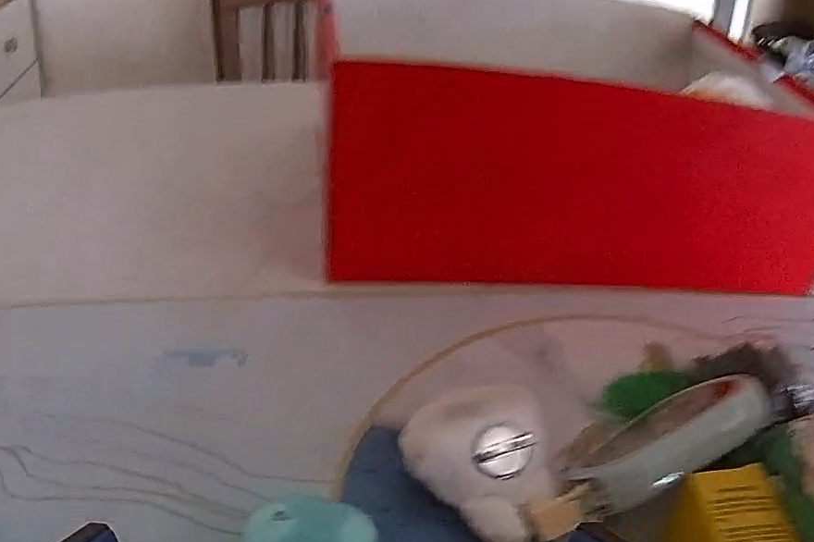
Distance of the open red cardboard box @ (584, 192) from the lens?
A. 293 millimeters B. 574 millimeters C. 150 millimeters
A

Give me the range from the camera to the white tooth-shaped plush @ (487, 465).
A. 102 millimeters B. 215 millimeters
B

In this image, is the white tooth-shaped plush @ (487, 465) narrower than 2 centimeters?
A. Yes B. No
B

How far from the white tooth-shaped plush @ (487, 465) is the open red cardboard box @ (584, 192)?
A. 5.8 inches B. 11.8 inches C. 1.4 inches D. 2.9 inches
A

